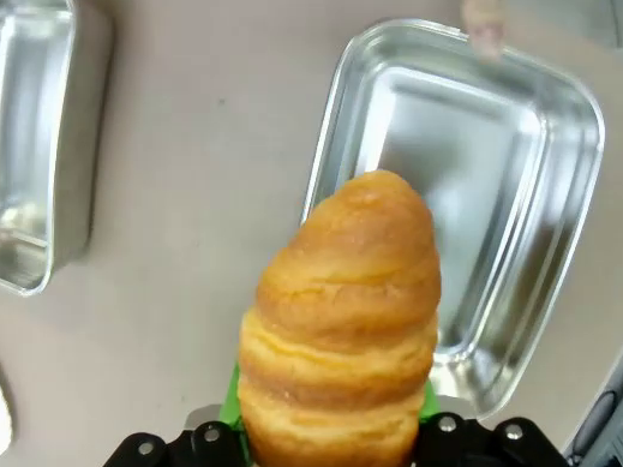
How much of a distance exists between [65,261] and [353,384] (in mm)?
218

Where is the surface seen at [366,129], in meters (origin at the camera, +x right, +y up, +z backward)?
(0.029, 0.056, -0.224)

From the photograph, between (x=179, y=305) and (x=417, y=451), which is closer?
(x=417, y=451)

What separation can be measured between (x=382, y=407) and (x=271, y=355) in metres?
0.029

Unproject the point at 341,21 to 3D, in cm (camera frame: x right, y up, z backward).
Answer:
(1.6, 11.5, -21.5)

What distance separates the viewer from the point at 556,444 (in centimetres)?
26.9

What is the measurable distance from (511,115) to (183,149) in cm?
18.8

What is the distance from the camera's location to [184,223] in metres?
0.258

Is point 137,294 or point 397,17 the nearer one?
point 397,17

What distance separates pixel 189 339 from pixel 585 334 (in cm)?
27.1

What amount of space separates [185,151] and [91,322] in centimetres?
15.1

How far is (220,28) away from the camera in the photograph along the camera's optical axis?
22.4 centimetres

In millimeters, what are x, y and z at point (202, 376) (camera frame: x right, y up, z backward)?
(-77, -100, -287)

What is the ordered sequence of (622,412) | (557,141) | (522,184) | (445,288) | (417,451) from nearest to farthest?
(417,451), (557,141), (522,184), (445,288), (622,412)

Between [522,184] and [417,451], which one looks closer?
[417,451]

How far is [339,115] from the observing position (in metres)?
0.185

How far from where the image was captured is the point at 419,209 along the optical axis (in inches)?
3.99

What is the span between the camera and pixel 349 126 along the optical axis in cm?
20.8

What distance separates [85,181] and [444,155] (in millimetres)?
212

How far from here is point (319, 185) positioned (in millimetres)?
191

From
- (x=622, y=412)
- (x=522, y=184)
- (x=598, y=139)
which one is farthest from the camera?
(x=622, y=412)

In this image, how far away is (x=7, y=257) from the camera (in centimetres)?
25.1

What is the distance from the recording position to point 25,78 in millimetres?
242
